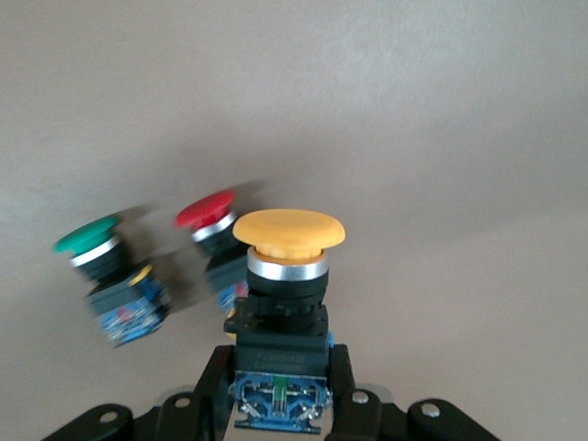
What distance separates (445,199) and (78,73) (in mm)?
244

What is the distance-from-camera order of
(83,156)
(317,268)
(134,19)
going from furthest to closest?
(83,156) → (134,19) → (317,268)

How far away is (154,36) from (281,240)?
17.1cm

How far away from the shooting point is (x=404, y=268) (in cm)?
27.4

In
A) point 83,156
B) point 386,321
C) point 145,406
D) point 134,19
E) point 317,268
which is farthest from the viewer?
point 145,406

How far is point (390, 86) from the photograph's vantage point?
0.796 ft

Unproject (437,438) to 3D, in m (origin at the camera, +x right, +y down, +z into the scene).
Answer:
(0.035, 0.053, 0.096)

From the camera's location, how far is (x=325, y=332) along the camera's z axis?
0.14 metres

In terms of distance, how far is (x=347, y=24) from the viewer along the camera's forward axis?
23.4 centimetres

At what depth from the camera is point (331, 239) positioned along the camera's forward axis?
0.473 ft

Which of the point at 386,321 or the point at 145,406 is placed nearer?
the point at 386,321

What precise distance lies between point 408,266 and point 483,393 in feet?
0.41

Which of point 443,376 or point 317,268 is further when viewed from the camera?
point 443,376

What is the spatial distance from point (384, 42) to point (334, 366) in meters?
0.19

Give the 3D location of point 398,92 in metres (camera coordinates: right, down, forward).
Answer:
(0.065, -0.079, 0.243)

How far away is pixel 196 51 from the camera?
239mm

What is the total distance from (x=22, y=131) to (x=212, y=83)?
0.409 ft

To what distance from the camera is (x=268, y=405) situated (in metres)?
0.14

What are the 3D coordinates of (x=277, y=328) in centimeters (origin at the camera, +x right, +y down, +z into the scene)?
(-0.6, 3.9, 14.4)

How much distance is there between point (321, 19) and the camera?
233mm

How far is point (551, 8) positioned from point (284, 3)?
0.16 metres

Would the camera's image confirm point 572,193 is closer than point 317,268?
No

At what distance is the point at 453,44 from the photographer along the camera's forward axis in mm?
235
